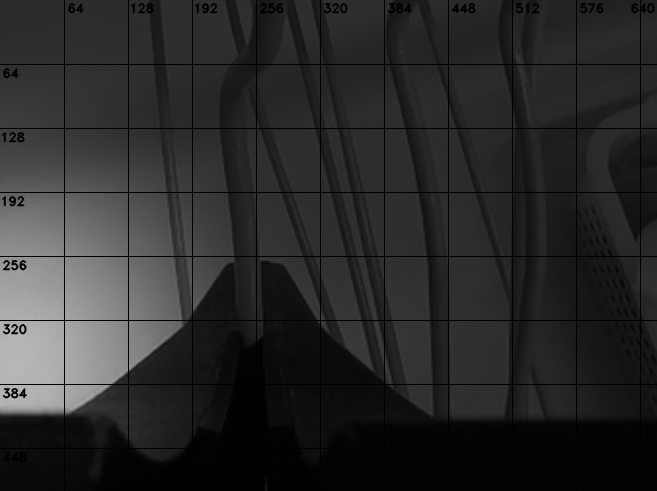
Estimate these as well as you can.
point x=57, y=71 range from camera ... 52 cm
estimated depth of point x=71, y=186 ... 51 cm
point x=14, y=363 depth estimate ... 48 cm
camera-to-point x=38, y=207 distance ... 50 cm
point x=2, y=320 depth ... 48 cm
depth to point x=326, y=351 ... 10 cm
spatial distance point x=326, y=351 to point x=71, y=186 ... 45 cm
